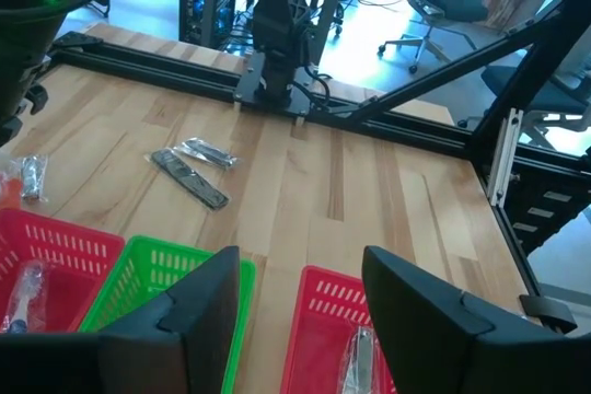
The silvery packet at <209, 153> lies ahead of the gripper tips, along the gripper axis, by 15 inches.
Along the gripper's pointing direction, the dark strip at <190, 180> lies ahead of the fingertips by 13 inches.
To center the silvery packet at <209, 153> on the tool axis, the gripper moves 4 inches to the left and 2 inches down.
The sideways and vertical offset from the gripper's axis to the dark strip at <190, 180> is 5 inches to the left and 3 inches down.
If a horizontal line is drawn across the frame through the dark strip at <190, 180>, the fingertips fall below it.
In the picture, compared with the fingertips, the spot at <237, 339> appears lower.
